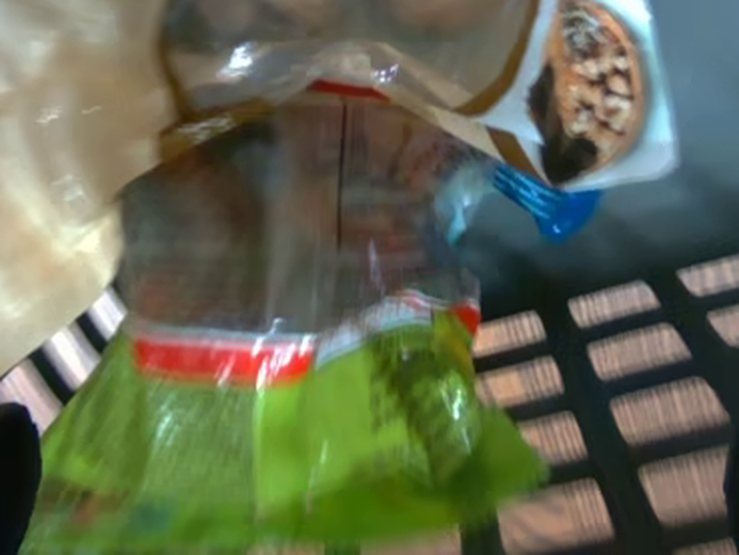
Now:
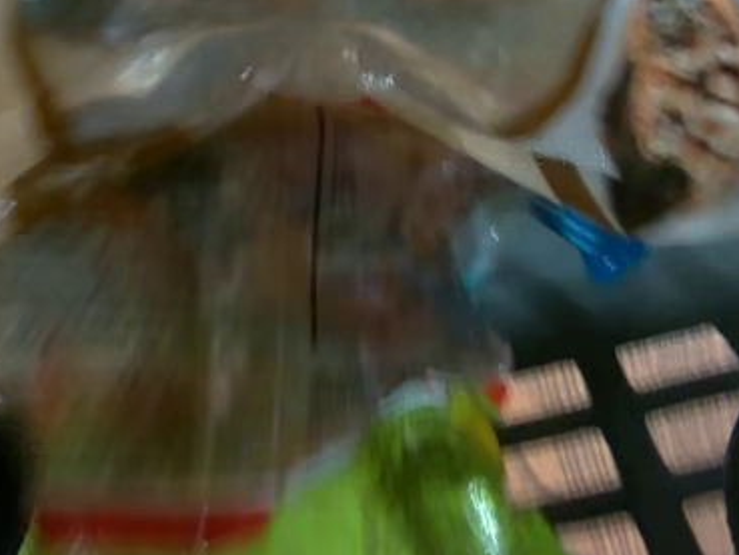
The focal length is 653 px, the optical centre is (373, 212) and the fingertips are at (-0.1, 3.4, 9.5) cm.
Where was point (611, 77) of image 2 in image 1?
[537, 75]
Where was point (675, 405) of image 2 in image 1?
[610, 338]
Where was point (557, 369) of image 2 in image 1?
[522, 317]
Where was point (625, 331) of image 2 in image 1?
[575, 288]
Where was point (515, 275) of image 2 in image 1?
[489, 243]
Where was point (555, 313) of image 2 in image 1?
[521, 276]
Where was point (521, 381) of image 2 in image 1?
[492, 325]
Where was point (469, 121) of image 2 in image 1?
[441, 104]
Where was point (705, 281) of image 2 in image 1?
[637, 247]
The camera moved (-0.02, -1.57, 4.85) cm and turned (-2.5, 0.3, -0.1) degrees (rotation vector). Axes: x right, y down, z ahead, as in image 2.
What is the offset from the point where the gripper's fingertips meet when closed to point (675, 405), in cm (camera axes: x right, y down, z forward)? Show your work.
In image 1: (610, 338)
Lens distortion: small
Corrected for the turn = (610, 338) rotated by (2.5, -0.3, 0.1) degrees = (604, 309)
Shift in y = 309 - 405 = -96 px
Pixels from centre = 309 - 212 = 97 px
Depth = (focal length * move down - pixels from centre * move ahead) / shift = (653 * (-1.57) - 97 * 4.85) / (-96) = (-1025.21 - 470.45) / (-96) = -1495.66 / (-96) = 15.6 cm
Right of the camera = (x - centre x) * depth / focal length = (675 - 373) * 15.6 / 653 = 7.2 cm
Down from the camera = (y - centre y) * depth / focal length = (405 - 212) * 15.6 / 653 = 4.6 cm
Offset = (right, down, depth) - fingertips = (7.2, 4.6, 15.6) - (-0.1, 3.4, 9.5) = (7.3, 1.2, 6.1) cm
Between the fingers? no
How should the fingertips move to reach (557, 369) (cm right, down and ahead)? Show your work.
In image 1: (522, 317)
Lens distortion: small
Corrected for the turn = (522, 317) rotated by (2.5, -0.3, 0.1) degrees = (517, 288)
Shift in y = 288 - 369 = -81 px
Pixels from centre = 288 - 212 = 76 px
Depth = (focal length * move down - pixels from centre * move ahead) / shift = (653 * (-1.57) - 76 * 4.85) / (-81) = (-1025.21 - 368.6) / (-81) = -1393.81 / (-81) = 17.2 cm
Right of the camera = (x - centre x) * depth / focal length = (557 - 373) * 17.2 / 653 = 4.8 cm
Down from the camera = (y - centre y) * depth / focal length = (369 - 212) * 17.2 / 653 = 4.1 cm
Offset = (right, down, depth) - fingertips = (4.8, 4.1, 17.2) - (-0.1, 3.4, 9.5) = (4.9, 0.7, 7.7) cm
Between the fingers? no
